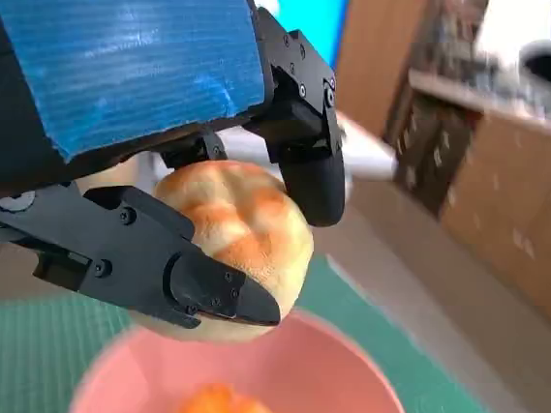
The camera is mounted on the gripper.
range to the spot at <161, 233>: 0.09 m
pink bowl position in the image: <344, 393>
